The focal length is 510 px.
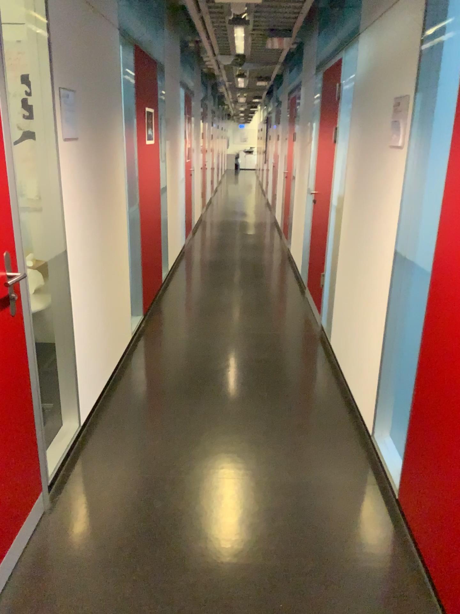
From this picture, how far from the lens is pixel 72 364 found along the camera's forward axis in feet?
8.41

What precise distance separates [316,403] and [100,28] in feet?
7.89

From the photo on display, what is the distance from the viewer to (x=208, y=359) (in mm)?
3615

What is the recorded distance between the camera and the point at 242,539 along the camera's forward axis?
78.7 inches

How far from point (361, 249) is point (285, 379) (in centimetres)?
98

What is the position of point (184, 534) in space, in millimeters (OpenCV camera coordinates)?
(-178, 933, 2016)

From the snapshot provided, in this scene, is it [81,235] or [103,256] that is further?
[103,256]

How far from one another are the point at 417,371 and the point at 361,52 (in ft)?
6.71

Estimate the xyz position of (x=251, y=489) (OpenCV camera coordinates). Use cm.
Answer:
(10, 85, 228)

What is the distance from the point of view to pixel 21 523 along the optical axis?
5.98ft

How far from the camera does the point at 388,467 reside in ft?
7.86

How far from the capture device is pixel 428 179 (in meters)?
2.15

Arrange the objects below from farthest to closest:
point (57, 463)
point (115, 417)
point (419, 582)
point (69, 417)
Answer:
point (115, 417)
point (69, 417)
point (57, 463)
point (419, 582)

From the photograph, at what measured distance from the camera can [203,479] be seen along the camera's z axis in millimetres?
2338

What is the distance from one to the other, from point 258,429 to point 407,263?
1.17 metres

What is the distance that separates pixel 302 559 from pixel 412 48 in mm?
2106

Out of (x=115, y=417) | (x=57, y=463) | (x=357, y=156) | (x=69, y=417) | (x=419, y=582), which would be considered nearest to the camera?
(x=419, y=582)

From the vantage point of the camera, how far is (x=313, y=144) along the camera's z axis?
4828 mm

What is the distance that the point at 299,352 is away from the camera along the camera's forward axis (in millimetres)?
3656

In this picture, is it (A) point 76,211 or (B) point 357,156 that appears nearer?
(A) point 76,211

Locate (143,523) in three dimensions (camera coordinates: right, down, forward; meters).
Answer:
(-0.35, 0.91, 2.07)

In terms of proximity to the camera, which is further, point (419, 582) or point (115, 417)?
point (115, 417)

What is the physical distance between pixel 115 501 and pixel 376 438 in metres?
1.33
